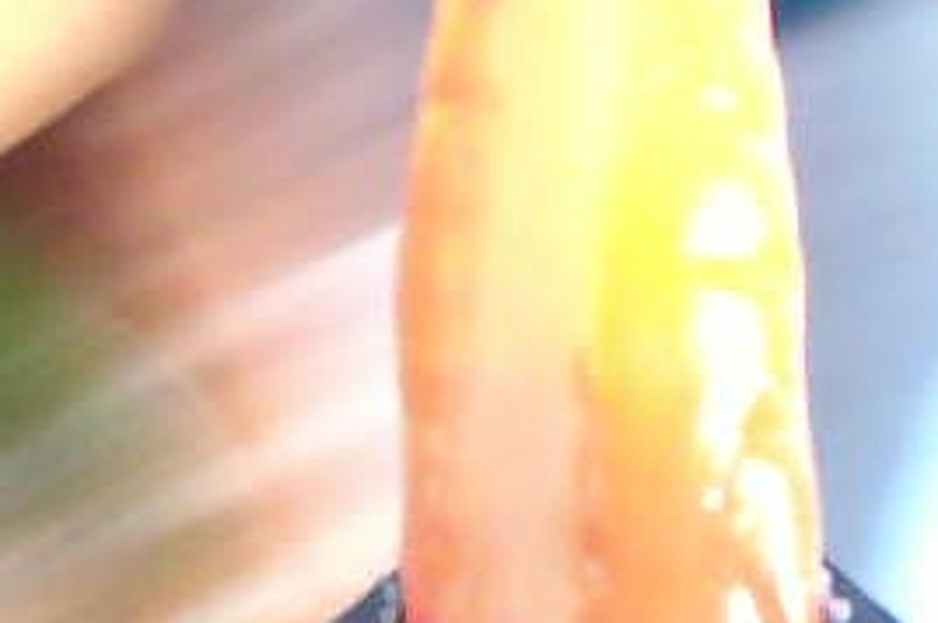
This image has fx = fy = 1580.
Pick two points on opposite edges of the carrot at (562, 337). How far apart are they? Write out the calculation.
Physical size ≈ 2.7 cm
Opposite edges: (404, 337), (799, 337)
Size in the image = 799 - 404 = 395 px
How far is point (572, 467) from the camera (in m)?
0.099
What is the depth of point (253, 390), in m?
0.284
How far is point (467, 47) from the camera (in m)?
0.109
